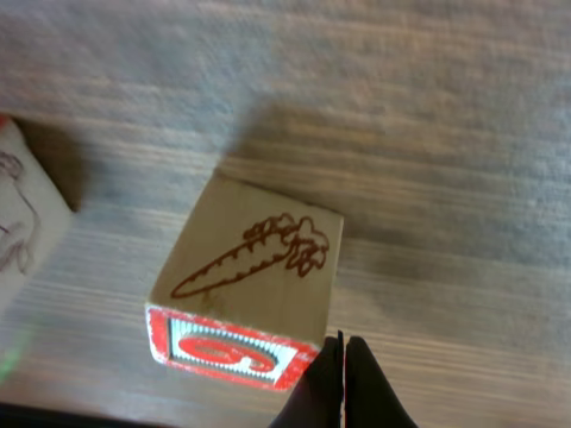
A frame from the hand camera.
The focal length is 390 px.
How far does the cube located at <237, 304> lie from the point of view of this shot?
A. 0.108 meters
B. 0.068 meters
B.
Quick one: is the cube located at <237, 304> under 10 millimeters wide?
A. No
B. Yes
A.
